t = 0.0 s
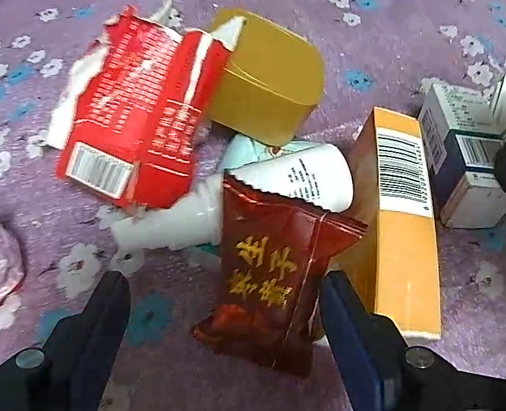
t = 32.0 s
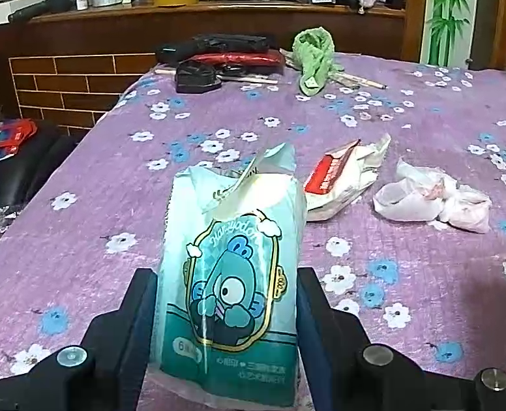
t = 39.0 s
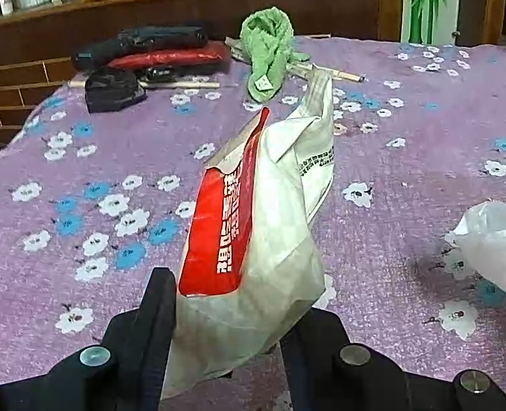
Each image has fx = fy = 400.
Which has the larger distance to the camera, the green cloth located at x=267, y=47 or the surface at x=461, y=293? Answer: green cloth located at x=267, y=47
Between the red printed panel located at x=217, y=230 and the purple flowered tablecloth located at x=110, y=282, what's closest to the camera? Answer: red printed panel
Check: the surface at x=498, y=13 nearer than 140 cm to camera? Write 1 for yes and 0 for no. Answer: 1
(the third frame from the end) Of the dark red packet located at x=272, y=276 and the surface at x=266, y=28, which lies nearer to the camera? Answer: dark red packet located at x=272, y=276
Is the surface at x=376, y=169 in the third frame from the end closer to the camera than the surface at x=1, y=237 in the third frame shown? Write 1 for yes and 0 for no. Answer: 1
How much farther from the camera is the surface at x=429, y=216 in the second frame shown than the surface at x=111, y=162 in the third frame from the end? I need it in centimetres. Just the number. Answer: 13.4
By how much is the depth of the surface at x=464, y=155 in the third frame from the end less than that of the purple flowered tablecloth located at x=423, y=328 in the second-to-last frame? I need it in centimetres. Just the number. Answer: 5.1
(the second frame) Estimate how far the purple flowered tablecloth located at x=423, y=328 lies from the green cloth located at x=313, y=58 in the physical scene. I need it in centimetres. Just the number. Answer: 47.5
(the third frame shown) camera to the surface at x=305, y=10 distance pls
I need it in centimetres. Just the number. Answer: 67.7
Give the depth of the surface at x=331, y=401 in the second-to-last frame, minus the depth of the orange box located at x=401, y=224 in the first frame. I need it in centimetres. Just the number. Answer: -6.8
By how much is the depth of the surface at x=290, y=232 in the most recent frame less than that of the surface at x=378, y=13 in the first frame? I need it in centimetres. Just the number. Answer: 22.1
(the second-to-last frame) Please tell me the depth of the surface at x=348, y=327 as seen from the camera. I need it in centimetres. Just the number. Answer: 9.1
